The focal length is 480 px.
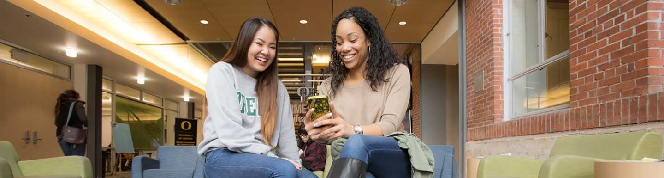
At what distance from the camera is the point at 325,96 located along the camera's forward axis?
164 centimetres

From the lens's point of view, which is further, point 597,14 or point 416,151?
point 597,14

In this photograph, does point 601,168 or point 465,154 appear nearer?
point 601,168

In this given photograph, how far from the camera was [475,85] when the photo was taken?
6.21m

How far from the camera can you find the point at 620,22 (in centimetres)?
311

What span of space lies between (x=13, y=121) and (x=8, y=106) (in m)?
0.27

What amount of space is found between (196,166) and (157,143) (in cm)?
1285

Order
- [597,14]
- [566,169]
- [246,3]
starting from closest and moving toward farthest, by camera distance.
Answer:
[566,169]
[597,14]
[246,3]

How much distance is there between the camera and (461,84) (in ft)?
22.3

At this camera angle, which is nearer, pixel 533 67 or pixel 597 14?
pixel 597 14

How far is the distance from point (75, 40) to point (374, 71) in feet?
22.9

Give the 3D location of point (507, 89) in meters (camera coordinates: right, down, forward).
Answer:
(1.99, 0.01, 5.48)

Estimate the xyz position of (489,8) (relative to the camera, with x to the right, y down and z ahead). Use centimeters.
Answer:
(184, -94, 562)

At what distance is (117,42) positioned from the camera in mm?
8711

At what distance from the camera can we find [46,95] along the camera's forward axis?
9.01 meters

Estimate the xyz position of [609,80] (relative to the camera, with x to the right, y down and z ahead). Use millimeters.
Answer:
(1858, -59, 3230)

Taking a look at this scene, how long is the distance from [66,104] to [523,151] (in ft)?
18.0

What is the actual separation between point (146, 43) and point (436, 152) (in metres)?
7.25

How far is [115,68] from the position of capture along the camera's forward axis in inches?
392

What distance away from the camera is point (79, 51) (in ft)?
27.1

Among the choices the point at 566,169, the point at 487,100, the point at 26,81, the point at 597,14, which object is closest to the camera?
the point at 566,169

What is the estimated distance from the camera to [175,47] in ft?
31.6

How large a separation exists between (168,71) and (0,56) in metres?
4.10
